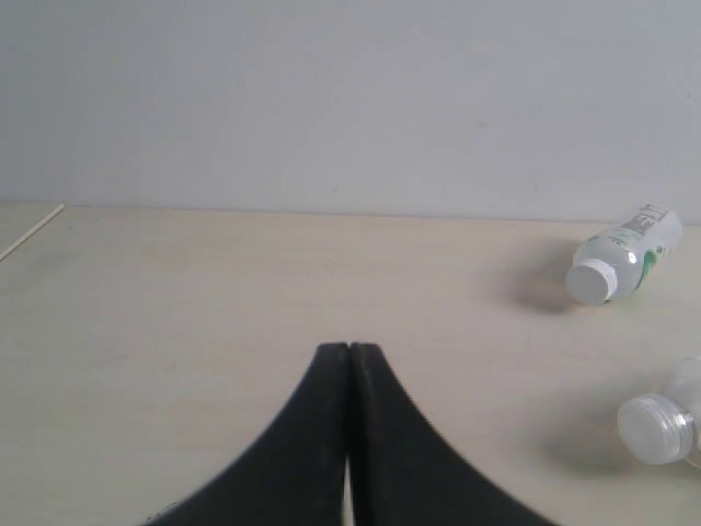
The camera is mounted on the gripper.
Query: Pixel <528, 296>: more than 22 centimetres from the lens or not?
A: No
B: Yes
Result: B: Yes
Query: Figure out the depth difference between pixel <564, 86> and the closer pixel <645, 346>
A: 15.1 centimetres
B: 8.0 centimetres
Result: A: 15.1 centimetres
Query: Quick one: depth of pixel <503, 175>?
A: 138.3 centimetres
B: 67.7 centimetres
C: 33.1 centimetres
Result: B: 67.7 centimetres
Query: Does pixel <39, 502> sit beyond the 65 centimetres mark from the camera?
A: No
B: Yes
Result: A: No
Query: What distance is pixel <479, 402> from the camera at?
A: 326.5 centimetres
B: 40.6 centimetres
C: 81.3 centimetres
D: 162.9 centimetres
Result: B: 40.6 centimetres
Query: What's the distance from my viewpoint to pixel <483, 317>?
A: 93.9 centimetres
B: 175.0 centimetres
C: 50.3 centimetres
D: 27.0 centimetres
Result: C: 50.3 centimetres
